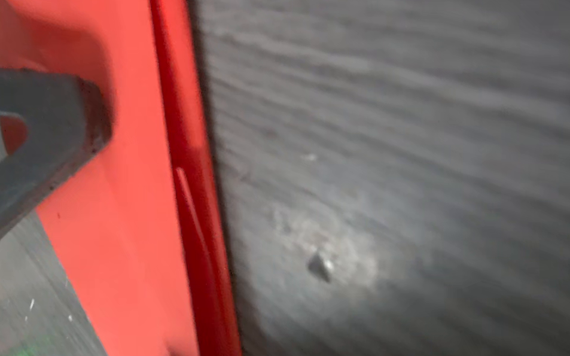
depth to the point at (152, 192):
8 centimeters
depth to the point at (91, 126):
8 centimeters
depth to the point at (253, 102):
7 centimeters
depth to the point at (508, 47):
5 centimeters
